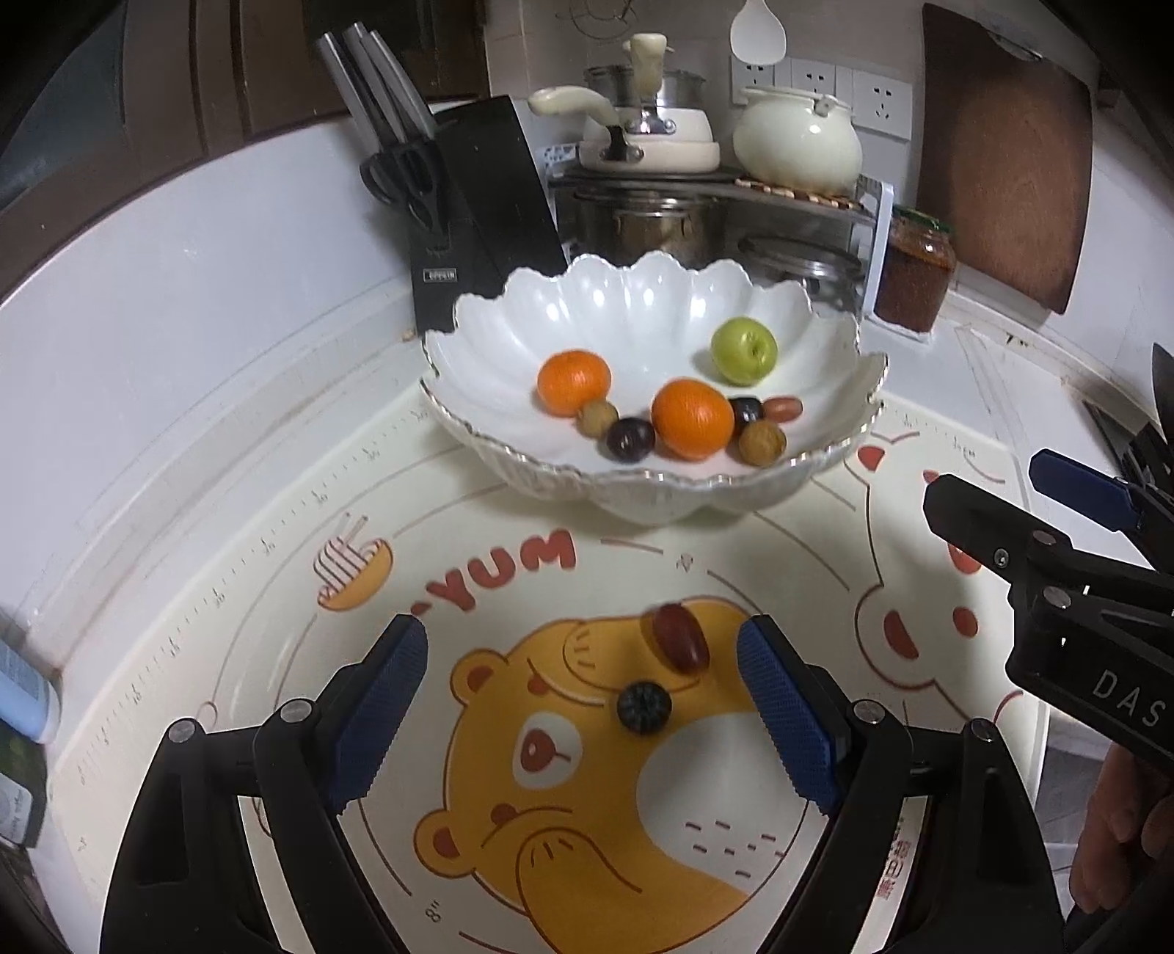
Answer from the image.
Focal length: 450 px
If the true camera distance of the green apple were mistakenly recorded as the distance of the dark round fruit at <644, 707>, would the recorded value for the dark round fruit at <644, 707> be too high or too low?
Too high.
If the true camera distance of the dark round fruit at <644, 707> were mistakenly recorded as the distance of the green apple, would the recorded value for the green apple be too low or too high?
Too low.
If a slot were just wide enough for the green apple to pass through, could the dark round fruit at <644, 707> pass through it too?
Yes.
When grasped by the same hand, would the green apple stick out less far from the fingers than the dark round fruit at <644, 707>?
No.
